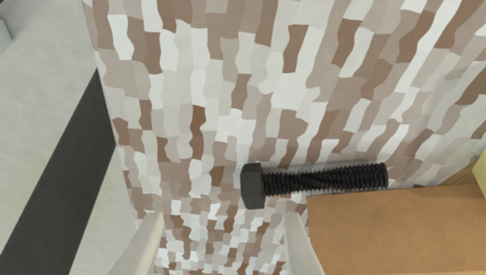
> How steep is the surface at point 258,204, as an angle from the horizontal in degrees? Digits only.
1
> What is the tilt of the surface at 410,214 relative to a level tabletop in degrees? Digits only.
90
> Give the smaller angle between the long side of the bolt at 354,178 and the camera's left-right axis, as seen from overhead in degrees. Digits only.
12
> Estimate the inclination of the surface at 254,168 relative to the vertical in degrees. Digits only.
30
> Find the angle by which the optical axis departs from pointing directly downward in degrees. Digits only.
49
